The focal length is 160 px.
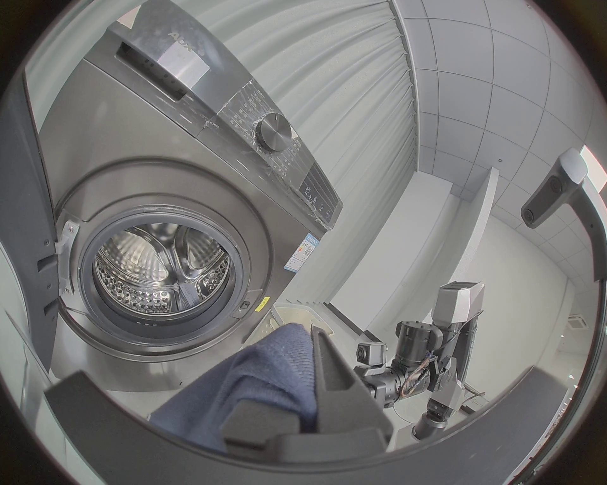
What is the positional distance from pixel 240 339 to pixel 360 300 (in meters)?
2.273

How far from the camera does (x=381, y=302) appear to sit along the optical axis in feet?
7.354

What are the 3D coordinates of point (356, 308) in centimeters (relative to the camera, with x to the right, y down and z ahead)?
(82.7, 102.3, 235.4)

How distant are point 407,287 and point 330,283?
4.106ft

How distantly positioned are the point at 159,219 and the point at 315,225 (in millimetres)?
336

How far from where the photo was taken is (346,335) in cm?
197.0

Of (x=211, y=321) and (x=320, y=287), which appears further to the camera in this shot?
(x=320, y=287)

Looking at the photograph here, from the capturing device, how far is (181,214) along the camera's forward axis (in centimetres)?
21.0

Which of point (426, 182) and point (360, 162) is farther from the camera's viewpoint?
point (426, 182)

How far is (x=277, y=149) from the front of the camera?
0.235 meters

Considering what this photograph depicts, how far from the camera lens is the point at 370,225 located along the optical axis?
7.076ft

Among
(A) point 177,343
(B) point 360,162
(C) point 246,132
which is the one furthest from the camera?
(B) point 360,162

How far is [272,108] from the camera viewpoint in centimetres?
21.5

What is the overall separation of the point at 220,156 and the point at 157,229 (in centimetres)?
41.1

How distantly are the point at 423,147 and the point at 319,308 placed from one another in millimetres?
3036

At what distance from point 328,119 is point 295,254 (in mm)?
982

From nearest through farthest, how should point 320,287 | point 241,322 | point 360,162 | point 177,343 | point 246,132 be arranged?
1. point 246,132
2. point 177,343
3. point 241,322
4. point 360,162
5. point 320,287

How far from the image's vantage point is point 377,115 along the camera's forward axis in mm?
1169

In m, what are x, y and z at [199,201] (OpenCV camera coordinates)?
(-0.160, -0.064, 0.227)

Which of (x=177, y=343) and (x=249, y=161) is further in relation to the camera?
(x=177, y=343)

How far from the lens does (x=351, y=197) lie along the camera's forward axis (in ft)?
4.965

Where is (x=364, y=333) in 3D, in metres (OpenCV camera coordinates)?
(0.976, 1.463, 2.328)

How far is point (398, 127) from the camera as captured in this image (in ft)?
4.876
